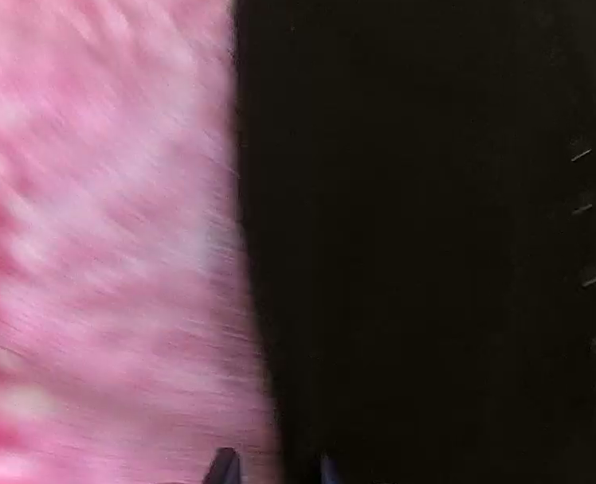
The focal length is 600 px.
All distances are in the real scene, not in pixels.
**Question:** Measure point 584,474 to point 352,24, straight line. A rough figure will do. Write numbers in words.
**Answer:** nine inches

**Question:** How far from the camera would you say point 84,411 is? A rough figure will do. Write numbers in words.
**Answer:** six inches

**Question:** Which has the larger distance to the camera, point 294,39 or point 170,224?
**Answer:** point 294,39

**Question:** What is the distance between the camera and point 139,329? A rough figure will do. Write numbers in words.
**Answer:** seven inches

